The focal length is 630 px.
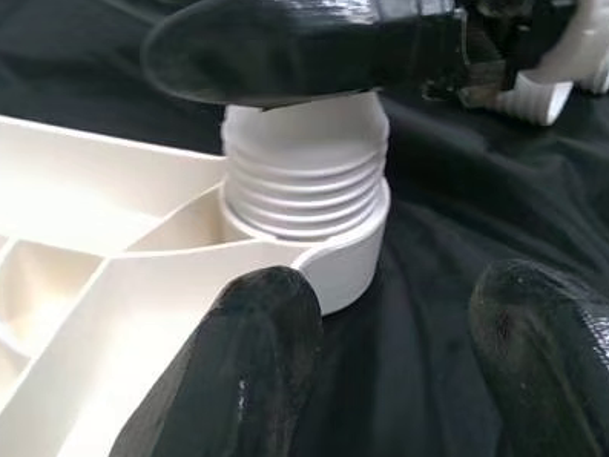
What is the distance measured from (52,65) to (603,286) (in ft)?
0.93

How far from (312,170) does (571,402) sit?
0.403 ft

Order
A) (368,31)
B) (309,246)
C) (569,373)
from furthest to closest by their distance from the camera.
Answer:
(309,246)
(368,31)
(569,373)

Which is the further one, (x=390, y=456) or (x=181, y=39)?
(x=390, y=456)

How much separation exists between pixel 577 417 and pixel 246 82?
3.89 inches

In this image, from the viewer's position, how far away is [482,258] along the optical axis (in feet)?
0.83

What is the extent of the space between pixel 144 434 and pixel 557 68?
5.27 inches

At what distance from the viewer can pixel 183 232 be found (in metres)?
0.20

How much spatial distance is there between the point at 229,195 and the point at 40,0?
0.25m

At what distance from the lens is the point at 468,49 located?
0.466 feet

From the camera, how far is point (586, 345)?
66mm

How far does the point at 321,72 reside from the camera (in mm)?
131

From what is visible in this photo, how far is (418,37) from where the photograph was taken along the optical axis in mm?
133

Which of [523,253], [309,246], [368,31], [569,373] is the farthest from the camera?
[523,253]

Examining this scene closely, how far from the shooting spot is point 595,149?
298mm

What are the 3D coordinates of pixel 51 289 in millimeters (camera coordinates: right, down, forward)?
(-78, 19, 196)

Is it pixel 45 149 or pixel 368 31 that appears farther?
pixel 45 149

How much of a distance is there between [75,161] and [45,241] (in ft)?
0.16

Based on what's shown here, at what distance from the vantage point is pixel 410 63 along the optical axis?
13.7cm

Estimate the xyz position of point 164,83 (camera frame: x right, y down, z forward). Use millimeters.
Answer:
(-32, -34, 150)

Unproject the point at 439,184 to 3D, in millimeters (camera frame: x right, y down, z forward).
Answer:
(61, -20, 281)

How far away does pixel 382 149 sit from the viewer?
192 mm

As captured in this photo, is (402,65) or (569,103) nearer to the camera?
(402,65)
